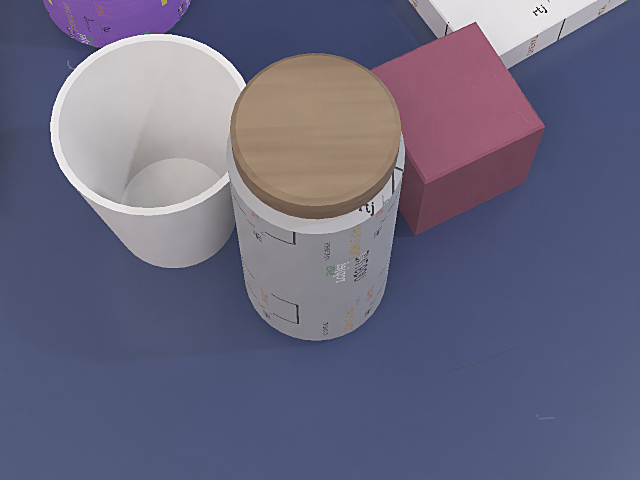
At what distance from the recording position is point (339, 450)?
51.8 cm

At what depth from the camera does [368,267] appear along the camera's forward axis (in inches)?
18.46

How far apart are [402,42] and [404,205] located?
91 mm

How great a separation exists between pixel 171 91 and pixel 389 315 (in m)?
0.134

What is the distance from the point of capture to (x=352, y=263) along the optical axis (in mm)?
453

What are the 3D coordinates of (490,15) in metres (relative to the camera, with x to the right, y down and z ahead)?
(0.079, -0.104, 0.574)

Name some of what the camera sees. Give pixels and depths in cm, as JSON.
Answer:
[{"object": "jar", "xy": [315, 192], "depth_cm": 40.3}, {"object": "block", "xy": [458, 126], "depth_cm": 51.1}]

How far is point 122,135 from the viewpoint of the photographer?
1.752ft

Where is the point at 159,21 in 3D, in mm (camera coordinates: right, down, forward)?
(-75, -102, 577)

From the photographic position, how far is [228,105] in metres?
0.506

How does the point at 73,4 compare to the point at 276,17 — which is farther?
the point at 276,17

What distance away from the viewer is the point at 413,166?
1.661 feet

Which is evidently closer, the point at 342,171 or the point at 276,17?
the point at 342,171

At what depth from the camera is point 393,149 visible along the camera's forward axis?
16.12 inches

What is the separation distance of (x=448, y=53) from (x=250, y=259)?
0.128 meters

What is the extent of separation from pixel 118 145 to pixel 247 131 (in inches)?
5.52

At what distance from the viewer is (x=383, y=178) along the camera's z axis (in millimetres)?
409

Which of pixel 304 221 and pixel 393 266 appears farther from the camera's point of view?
pixel 393 266
